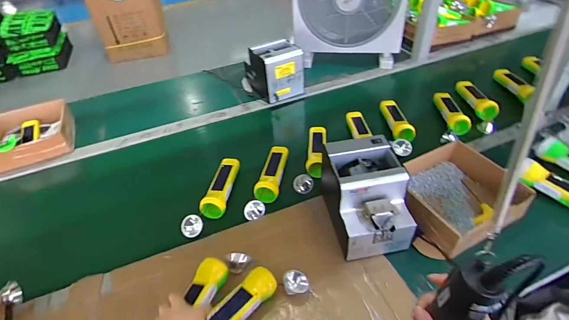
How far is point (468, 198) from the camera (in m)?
0.647
